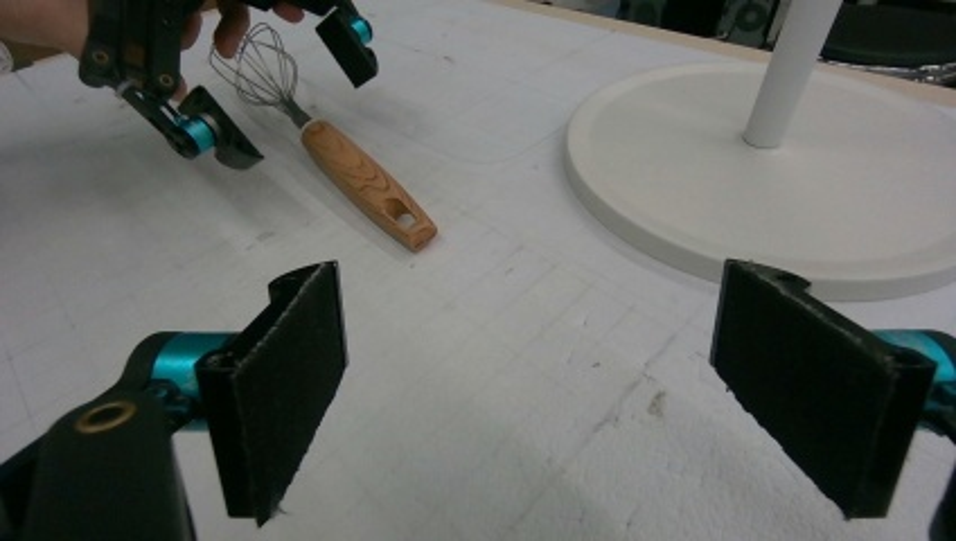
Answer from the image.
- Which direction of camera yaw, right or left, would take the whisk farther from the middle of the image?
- right
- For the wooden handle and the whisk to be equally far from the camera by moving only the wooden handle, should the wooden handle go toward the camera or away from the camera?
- away from the camera
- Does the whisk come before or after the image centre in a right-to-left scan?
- after
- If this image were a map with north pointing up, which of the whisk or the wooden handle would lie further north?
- the whisk
